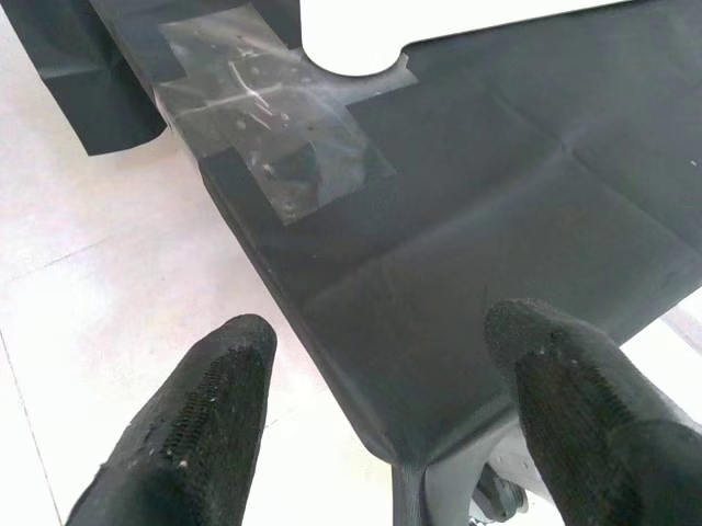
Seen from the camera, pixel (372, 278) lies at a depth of 207 millimetres.
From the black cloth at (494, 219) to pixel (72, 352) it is 829 millimetres.
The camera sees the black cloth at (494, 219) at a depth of 230 millimetres.
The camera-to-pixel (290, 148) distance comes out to 244 millimetres.
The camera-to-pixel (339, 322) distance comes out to 196 millimetres.
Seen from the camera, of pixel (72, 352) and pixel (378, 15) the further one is pixel (72, 352).
